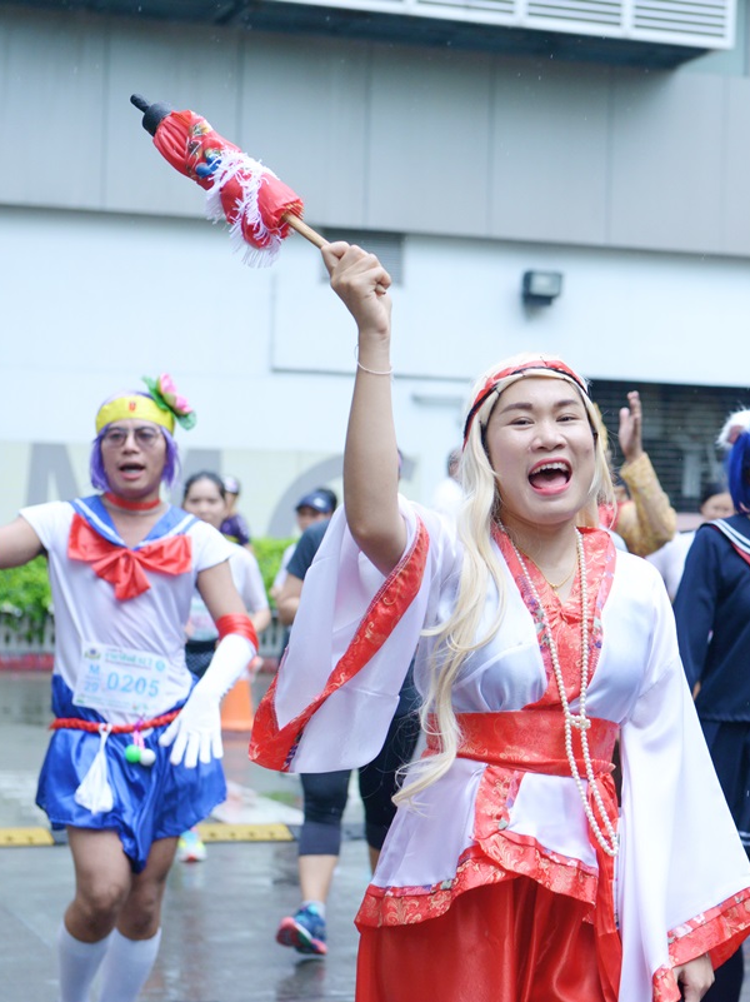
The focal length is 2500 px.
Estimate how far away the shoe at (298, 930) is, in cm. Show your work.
Opposite edges: (275, 937), (327, 937)
Actual span across the view ~ 15.8 cm
Span in pixels = 327 - 275 = 52 px
Depth = focal length * actual span / span in pixels = 2500 * 15.8 / 52 = 759.6 cm
